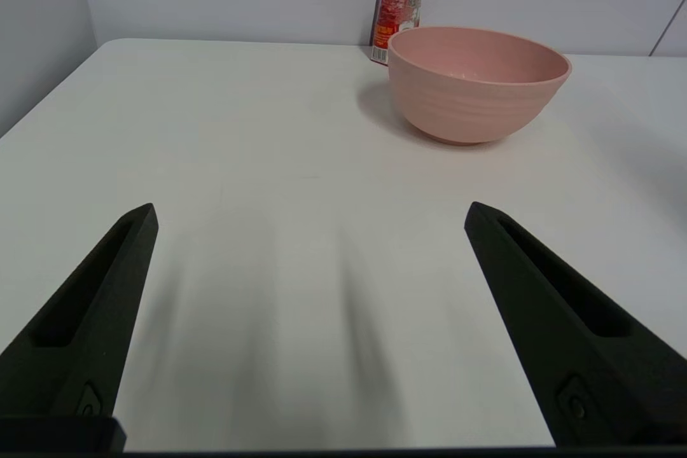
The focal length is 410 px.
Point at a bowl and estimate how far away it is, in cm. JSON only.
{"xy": [474, 86], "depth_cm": 30.3}
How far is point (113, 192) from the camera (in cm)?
30.4
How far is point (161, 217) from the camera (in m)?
0.283
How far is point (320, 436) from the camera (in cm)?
17.6
